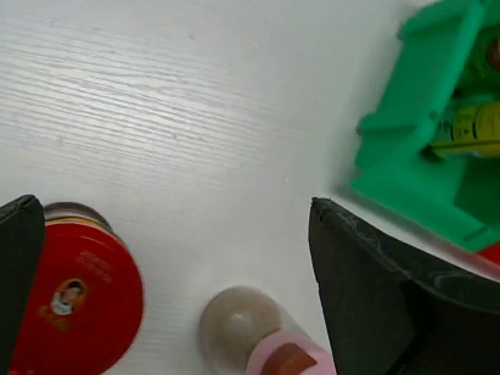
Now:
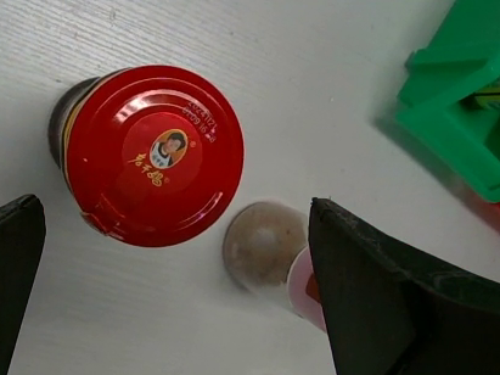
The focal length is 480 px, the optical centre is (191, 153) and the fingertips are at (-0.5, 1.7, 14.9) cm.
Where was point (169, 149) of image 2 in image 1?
[70, 297]
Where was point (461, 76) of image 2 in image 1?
[403, 137]
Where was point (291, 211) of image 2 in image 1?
[263, 294]
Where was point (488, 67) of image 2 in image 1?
[418, 130]
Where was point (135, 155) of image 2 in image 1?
[39, 307]
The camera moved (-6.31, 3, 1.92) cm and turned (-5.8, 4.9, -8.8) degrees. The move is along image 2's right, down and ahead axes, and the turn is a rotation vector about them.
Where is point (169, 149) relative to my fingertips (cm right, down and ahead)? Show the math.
In image 1: (70, 297)
Lens distortion: small
Without the rotation = (70, 297) rotated by (5.8, -4.9, 8.8) degrees = (12, 226)
Parallax in x = 12 − 169 = -157 px
Pixels from centre = 12 − 191 = -179 px
Depth = (focal length × move right − pixels from centre × move ahead) ÷ parallax = (480 × (-6.31) − (-179) × 1.92) ÷ (-157) = (-3028.8 − (-343.68)) ÷ (-157) = -2685.12 ÷ (-157) = 17.1 cm
Right of the camera = (x − centre x) × depth ÷ focal length = (169 − 191) × 17.1 ÷ 480 = -0.8 cm
Down from the camera = (y − centre y) × depth ÷ focal length = (149 − 153) × 17.1 ÷ 480 = -0.1 cm
Offset = (right, down, depth) − fingertips = (-0.8, -0.1, 17.1) − (-0.5, 1.7, 14.9) = (-0.3, -1.8, 2.2) cm
If I closed now, would that point be between the fingertips? no
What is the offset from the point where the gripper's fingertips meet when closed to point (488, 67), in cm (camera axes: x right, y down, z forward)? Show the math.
In image 1: (418, 130)
Lens distortion: small
Without the rotation = (418, 130) rotated by (5.8, -4.9, 8.8) degrees = (375, 114)
Parallax in x = 375 − 488 = -113 px
Pixels from centre = 375 − 191 = 184 px
Depth = (focal length × move right − pixels from centre × move ahead) ÷ parallax = (480 × (-6.31) − 184 × 1.92) ÷ (-113) = (-3028.8 − 353.28) ÷ (-113) = -3382.08 ÷ (-113) = 29.9 cm
Right of the camera ≈ 18.8 cm
Down from the camera ≈ -5.4 cm
Offset = (right, down, depth) − fingertips = (18.8, -5.4, 29.9) − (-0.5, 1.7, 14.9) = (19.3, -7.1, 15.0) cm
If I closed now, would that point be between the fingertips? no
